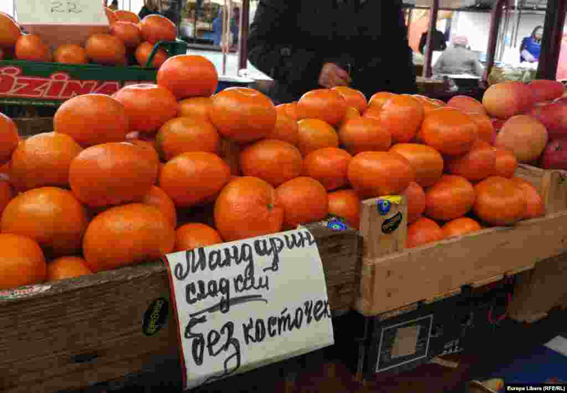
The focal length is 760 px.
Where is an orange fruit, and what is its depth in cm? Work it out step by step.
Location: (132, 229)
Edge pixels: (83, 249), (171, 226)
Size in the image = √((171 - 83)² + (249 - 226)²) = 91 px
Physical size ≈ 6.9 cm
Distance = focal length × physical size / size in the image = 760 × 6.9 / 91 = 57.6 cm
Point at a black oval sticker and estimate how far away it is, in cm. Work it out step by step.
Location: (155, 316)
Edge pixels: (146, 335), (164, 299)
Size in the image = √((164 - 146)² + (335 - 299)²) = 40 px
Physical size ≈ 3.0 cm
Distance = focal length × physical size / size in the image = 760 × 3.0 / 40 = 57.0 cm
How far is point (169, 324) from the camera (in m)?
0.571
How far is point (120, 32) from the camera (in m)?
0.699
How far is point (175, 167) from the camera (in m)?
0.585
